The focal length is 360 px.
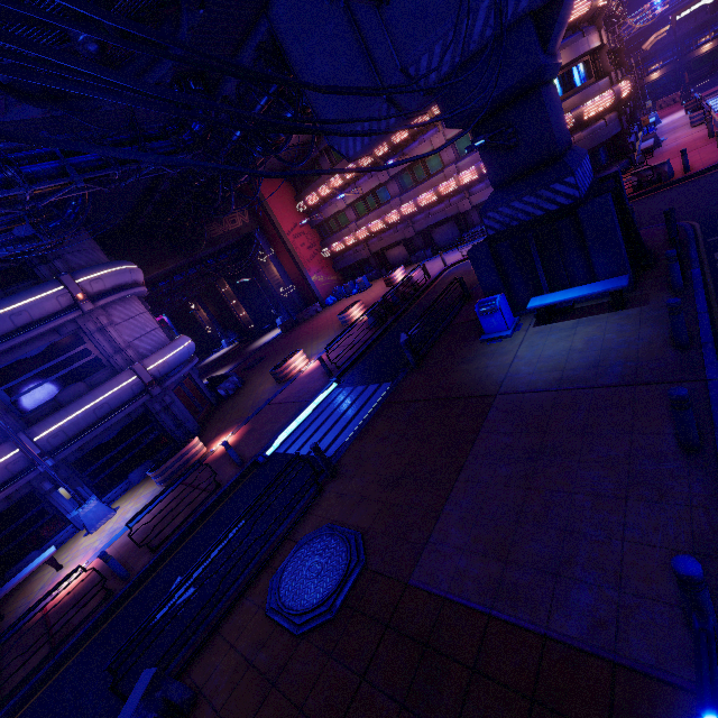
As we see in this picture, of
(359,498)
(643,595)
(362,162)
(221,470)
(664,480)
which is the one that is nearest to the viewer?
(643,595)

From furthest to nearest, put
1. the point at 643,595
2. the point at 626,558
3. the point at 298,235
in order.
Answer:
1. the point at 298,235
2. the point at 626,558
3. the point at 643,595

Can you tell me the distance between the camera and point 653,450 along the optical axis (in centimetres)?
570

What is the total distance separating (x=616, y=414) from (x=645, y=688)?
14.0 ft

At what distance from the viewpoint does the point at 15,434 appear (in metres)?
13.5

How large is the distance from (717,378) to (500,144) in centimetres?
729

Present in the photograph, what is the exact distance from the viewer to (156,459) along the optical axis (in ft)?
58.3

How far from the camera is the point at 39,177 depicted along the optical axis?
32.1ft

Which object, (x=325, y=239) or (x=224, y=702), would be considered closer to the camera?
(x=224, y=702)

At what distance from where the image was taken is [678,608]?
13.0ft

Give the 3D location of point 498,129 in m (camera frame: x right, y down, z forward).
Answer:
(3.69, -6.06, 9.48)

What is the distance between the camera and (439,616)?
16.9 feet

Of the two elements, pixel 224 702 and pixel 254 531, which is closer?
pixel 224 702

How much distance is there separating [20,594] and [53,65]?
59.9 feet

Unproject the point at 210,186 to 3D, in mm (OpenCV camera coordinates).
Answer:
(-8928, -10343, 21562)

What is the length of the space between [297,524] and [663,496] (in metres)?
6.97

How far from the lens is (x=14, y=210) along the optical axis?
387 inches

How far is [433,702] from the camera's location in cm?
432

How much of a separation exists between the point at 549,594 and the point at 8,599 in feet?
59.3

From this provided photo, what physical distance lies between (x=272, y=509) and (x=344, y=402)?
494cm

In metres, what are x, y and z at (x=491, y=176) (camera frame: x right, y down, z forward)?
(4.14, -5.67, 11.17)

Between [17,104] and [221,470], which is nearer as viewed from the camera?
[17,104]

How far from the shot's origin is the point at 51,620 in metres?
10.2
